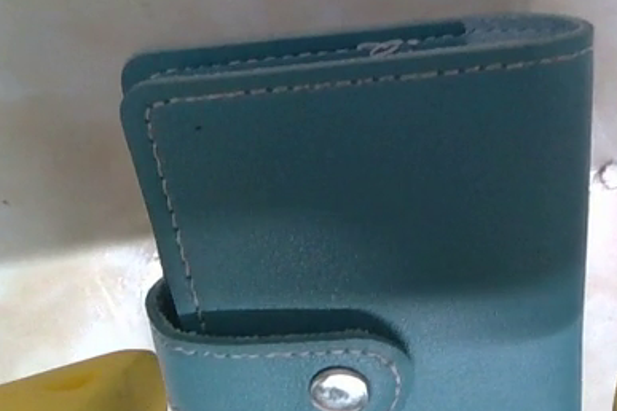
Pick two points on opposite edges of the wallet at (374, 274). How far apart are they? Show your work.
True size ≈ 6.6 cm
Edges: (165, 274), (584, 274)
Apparent size = 584 - 165 = 419 px
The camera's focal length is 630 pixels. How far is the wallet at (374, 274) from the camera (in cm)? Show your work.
Distance = focal length · true size / apparent size = 630 · 6.6 / 419 = 9.9 cm
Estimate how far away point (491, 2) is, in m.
0.109
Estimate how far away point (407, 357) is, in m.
0.100
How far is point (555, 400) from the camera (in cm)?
11.0
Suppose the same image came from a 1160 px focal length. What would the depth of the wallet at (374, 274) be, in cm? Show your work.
Distance = focal length · true size / apparent size = 1160 · 6.6 / 419 = 18.3 cm
